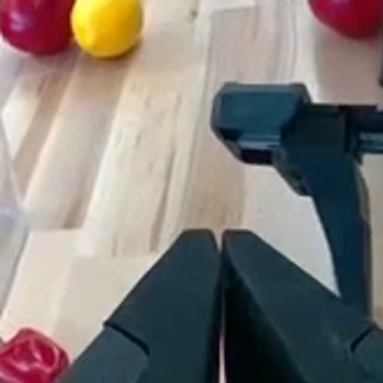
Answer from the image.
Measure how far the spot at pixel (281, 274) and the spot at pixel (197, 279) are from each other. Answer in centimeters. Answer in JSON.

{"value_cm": 1}

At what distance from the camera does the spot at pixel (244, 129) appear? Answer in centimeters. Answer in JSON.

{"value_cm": 28}

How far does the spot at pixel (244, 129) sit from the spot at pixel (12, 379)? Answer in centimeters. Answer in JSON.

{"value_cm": 15}

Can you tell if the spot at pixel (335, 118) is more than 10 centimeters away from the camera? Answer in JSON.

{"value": true}

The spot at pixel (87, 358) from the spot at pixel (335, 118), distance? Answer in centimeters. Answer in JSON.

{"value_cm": 22}

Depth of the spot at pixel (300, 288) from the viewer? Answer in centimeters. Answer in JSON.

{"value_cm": 9}

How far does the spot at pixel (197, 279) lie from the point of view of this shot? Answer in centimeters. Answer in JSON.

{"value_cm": 9}

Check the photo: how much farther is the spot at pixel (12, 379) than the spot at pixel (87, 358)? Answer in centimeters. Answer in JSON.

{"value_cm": 26}

